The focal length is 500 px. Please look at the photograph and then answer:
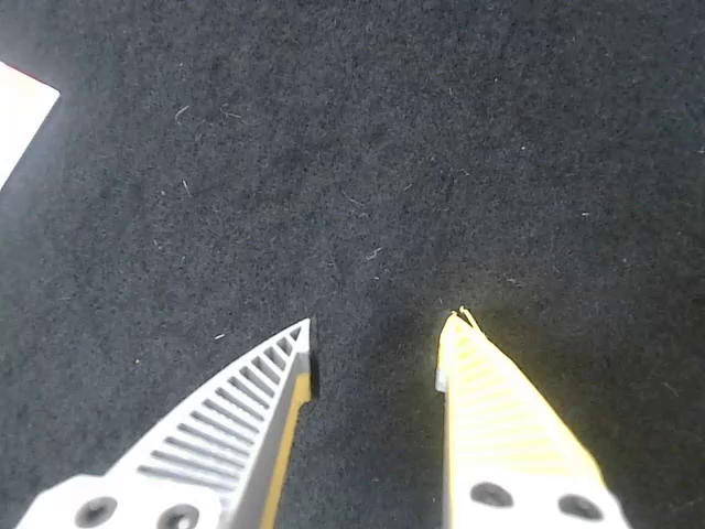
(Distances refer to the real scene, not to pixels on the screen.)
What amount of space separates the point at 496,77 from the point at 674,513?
0.134m

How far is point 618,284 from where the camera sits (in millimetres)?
144

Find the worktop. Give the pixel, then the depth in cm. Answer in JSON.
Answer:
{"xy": [331, 132], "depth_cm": 16.1}

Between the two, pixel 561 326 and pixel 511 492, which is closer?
pixel 511 492

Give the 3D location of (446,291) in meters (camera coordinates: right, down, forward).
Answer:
(0.031, 0.010, 0.149)

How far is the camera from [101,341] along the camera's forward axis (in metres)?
0.157

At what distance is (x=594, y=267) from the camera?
14.6 cm

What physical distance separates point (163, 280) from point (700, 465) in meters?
0.162

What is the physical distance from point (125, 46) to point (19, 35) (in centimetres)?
4.2

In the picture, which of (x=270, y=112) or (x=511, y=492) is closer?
(x=511, y=492)

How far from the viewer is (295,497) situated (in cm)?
14.3

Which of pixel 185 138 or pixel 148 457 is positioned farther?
pixel 185 138

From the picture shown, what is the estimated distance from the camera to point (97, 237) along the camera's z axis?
0.536 feet

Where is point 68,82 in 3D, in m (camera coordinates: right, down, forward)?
(-0.094, -0.061, 0.174)

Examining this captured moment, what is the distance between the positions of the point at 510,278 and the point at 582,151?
0.045 meters

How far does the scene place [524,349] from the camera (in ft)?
0.472

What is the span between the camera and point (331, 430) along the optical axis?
14.6 centimetres

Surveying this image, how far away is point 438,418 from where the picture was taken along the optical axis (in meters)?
0.143
